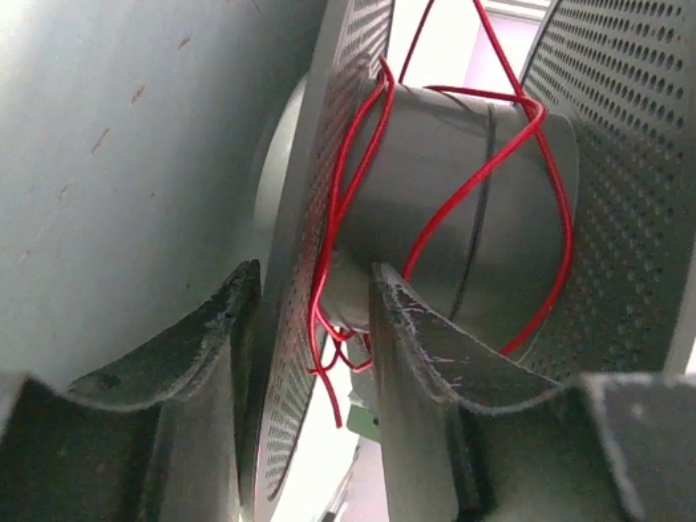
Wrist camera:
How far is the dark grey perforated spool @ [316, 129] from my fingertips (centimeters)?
The dark grey perforated spool @ [316, 129] is 5.3 centimeters away.

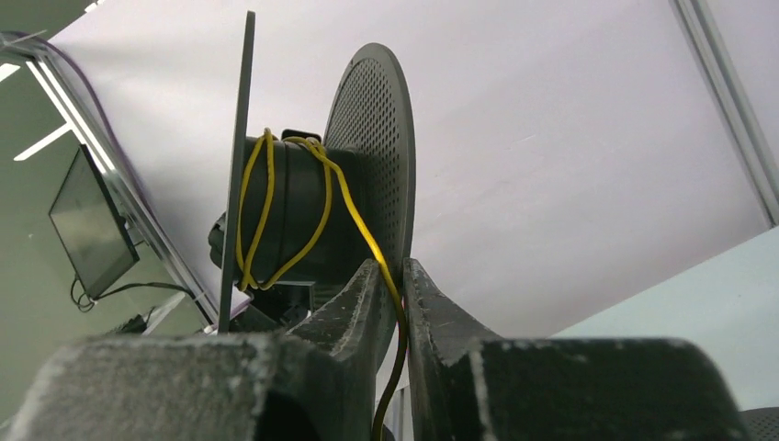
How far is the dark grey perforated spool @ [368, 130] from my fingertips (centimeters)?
The dark grey perforated spool @ [368, 130] is 8.2 centimeters away.

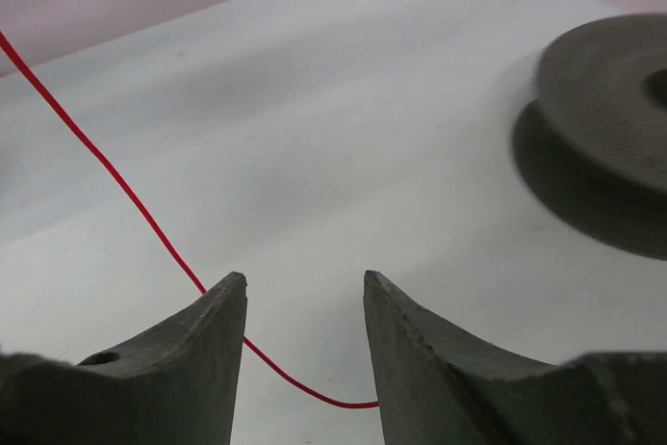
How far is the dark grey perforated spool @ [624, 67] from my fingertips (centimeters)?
The dark grey perforated spool @ [624, 67] is 31.4 centimeters away.

